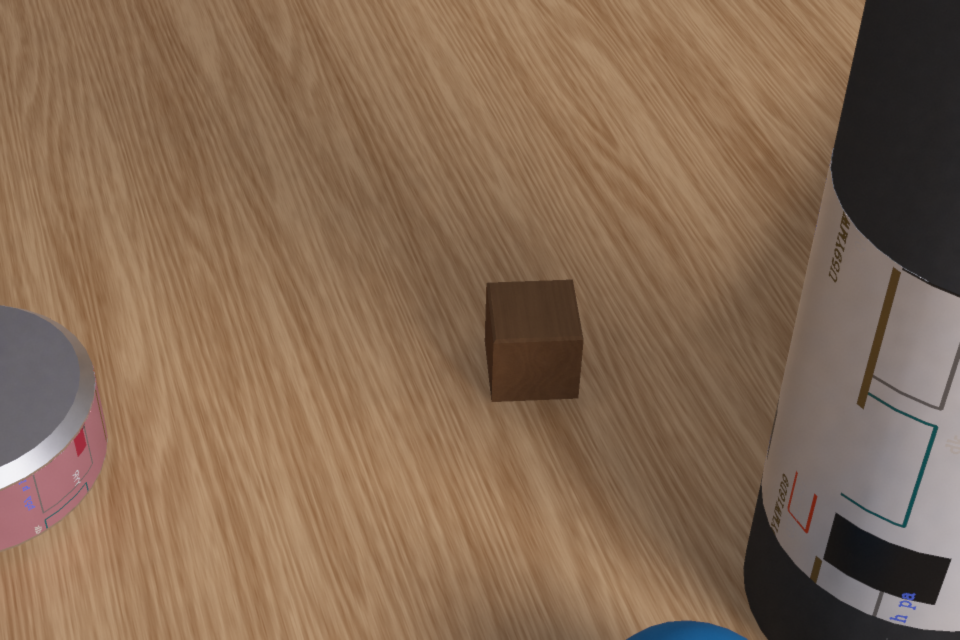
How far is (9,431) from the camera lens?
18.39 inches

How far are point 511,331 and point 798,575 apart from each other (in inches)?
5.11

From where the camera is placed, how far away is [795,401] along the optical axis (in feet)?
1.34

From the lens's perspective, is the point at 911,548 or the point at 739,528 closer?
the point at 911,548

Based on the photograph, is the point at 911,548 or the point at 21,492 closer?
the point at 911,548

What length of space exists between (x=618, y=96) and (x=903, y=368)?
1.045ft

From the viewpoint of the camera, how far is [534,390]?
52.5 cm

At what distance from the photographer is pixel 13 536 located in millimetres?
471

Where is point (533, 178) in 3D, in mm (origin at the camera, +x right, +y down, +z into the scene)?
(21, -56, 618)

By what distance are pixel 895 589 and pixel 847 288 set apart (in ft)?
0.30

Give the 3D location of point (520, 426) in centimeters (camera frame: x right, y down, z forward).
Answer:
(1.4, 3.6, 52.0)

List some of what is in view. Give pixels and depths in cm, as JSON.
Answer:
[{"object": "cube", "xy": [533, 340], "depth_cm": 50.9}]

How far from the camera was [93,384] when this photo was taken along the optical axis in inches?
19.18

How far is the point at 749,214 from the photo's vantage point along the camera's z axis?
604mm

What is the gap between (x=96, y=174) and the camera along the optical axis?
2.015 feet

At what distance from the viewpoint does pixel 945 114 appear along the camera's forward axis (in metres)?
0.32

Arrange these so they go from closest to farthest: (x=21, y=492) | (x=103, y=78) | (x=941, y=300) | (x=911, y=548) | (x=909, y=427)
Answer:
(x=941, y=300) < (x=909, y=427) < (x=911, y=548) < (x=21, y=492) < (x=103, y=78)

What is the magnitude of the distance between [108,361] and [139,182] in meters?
0.10
